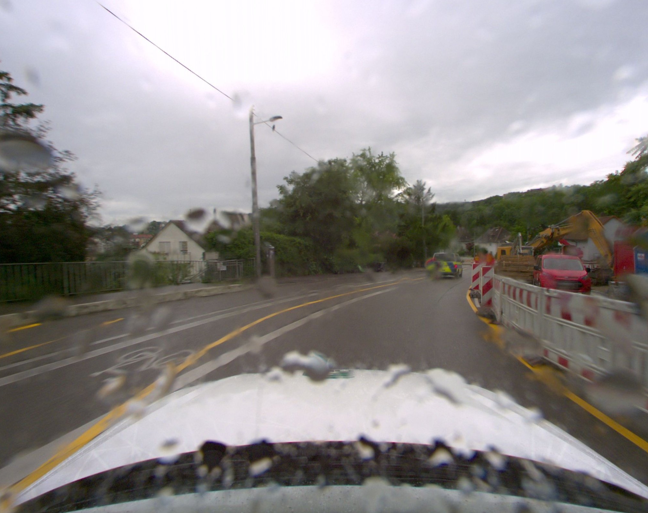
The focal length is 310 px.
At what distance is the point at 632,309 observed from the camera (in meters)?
3.10

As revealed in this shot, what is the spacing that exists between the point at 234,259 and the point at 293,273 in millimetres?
4756

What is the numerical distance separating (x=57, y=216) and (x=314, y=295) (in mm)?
8858

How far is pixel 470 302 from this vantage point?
33.2 feet

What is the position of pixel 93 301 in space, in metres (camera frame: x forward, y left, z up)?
(8.32, 6.12, -1.18)

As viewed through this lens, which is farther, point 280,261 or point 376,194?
point 376,194

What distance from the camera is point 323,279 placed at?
1821 cm

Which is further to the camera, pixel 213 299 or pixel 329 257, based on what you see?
pixel 329 257

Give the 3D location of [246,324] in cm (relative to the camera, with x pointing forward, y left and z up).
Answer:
(649, 160, -139)

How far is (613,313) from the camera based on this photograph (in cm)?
329

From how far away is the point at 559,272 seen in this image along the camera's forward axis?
43.9 ft

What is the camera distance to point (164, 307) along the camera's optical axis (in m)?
8.36

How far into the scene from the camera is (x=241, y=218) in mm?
63027

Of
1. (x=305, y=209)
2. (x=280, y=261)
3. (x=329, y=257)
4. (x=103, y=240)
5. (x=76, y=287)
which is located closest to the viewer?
(x=76, y=287)

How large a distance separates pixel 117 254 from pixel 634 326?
1342 centimetres

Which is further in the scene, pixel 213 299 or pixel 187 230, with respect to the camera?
pixel 187 230

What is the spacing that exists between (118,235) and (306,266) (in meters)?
12.1

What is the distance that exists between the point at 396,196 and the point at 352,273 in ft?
56.0

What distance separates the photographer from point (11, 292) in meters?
8.44

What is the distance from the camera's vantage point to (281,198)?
25124 millimetres

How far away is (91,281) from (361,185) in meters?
33.0

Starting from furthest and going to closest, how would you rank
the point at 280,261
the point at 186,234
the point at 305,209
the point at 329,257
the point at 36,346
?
the point at 186,234, the point at 329,257, the point at 305,209, the point at 280,261, the point at 36,346

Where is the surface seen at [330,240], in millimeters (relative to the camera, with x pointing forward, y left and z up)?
(24481, -557, 1264)
